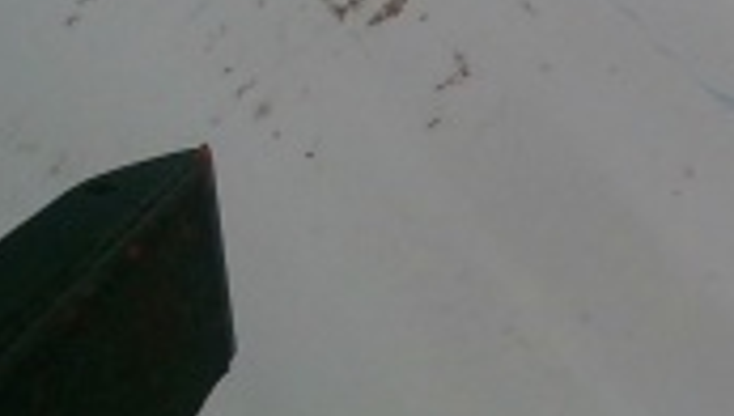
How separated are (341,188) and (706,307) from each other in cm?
12.4

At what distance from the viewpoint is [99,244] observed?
7.9 centimetres

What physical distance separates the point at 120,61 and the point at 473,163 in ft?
0.41

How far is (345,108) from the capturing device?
31.6cm

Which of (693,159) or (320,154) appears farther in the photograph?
(320,154)

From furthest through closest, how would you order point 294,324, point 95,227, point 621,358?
point 294,324 → point 621,358 → point 95,227

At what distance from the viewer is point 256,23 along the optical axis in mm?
329

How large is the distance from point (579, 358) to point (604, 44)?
105 millimetres

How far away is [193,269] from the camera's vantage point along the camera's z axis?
0.09m

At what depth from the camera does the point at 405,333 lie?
0.976ft

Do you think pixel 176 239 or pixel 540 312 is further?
pixel 540 312

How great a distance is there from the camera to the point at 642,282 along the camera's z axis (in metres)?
0.28

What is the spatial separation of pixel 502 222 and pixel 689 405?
8.1 cm

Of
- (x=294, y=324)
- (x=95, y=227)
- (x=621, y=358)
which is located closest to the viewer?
(x=95, y=227)

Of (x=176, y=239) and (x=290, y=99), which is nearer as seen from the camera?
(x=176, y=239)

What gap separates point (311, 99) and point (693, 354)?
150mm

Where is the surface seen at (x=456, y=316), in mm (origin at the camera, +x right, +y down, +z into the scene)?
(29, 34, 295)

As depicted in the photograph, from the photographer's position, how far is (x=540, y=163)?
0.30m

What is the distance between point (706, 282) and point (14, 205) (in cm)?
22.5

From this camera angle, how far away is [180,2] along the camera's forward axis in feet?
1.10

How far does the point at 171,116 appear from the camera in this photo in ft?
1.08

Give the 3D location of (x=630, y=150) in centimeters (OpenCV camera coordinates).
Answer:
(8.6, -1.8, 29.3)

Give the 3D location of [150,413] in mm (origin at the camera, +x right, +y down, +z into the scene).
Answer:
(-17, 17, 86)
